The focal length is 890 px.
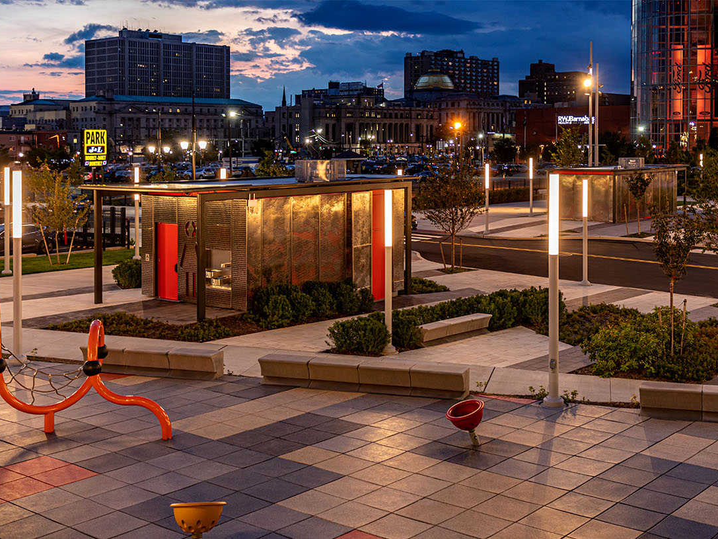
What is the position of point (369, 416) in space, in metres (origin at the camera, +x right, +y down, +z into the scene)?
(0.17, 2.36, 14.29)

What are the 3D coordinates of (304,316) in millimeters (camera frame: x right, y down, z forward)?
(-1408, 1209, 23066)

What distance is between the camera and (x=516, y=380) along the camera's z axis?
16.1 meters

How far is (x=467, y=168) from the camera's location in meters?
31.7

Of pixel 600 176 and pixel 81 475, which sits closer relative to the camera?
pixel 81 475

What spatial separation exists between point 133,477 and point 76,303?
14.9 metres

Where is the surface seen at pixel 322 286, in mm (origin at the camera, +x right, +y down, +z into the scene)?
(-980, 466, 24250)

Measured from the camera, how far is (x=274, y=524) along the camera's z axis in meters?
9.95

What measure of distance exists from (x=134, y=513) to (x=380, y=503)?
2.83 m

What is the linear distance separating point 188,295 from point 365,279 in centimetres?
516

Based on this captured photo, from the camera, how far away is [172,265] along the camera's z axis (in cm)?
2592

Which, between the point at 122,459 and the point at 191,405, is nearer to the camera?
the point at 122,459

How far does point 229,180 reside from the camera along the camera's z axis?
28.8 metres

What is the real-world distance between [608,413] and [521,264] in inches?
791

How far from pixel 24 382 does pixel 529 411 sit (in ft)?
30.6

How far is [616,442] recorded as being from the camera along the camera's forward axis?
1271 cm

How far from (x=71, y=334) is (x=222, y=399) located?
23.3 ft

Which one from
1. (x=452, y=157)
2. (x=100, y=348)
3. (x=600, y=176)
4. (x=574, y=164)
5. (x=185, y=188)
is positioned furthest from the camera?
(x=574, y=164)

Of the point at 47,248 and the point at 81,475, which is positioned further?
the point at 47,248

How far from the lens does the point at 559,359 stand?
18.5m

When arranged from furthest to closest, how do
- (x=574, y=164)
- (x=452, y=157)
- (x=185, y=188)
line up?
(x=574, y=164), (x=452, y=157), (x=185, y=188)

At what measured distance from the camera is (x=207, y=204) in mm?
24388

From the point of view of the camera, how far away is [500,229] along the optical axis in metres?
46.0
